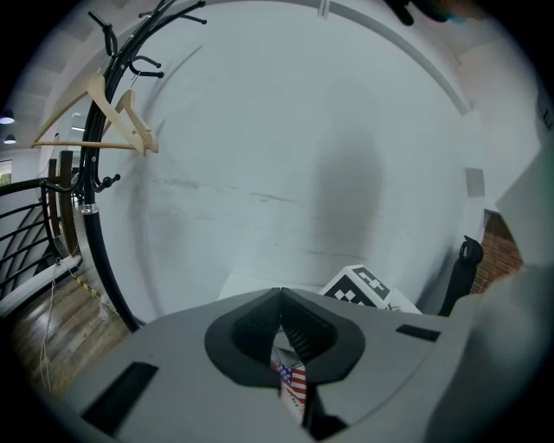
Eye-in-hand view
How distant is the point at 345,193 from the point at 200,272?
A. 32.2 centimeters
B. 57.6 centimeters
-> B.
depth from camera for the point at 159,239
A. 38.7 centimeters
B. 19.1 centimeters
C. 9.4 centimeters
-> A.
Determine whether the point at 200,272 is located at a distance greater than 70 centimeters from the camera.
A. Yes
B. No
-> B.
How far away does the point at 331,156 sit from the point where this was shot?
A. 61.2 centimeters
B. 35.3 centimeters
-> B.
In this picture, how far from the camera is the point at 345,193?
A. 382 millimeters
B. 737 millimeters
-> A.
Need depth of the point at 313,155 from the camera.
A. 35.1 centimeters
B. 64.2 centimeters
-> A.
